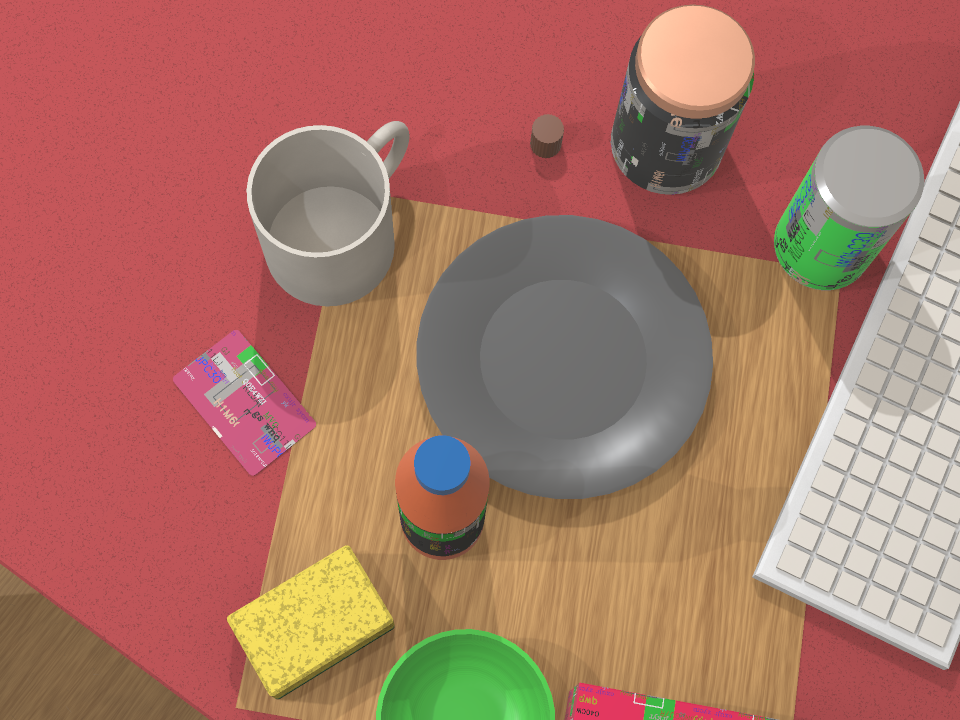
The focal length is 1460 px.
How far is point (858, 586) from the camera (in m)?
0.908
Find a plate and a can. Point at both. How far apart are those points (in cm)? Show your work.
Plate: pixel (565, 356), depth ~ 96.0 cm
Can: pixel (848, 207), depth ~ 86.7 cm
Difference in the image plane ~ 18.5 cm
Depth difference = 96.0 - 86.7 = 9.3 cm
Distance = sqrt(difference in the image plane**2 + depth difference**2) = sqrt(18.5**2 + 9.3**2) = 20.7 cm
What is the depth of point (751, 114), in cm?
101.9
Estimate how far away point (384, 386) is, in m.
0.956
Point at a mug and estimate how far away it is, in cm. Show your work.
Pixel: (326, 210)
Opposite edges: (328, 126), (328, 305)
Apparent size = 305 - 126 = 179 px
Actual size ~ 12.0 cm
Distance from the camera = focal length * actual size / apparent size = 1460 * 12.0 / 179 = 97.9 cm
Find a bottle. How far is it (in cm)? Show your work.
Pixel: (442, 496)
Opposite edges: (397, 497), (487, 497)
Apparent size = 487 - 397 = 90 px
Actual size ~ 5.0 cm
Distance from the camera = focal length * actual size / apparent size = 1460 * 5.0 / 90 = 81.1 cm
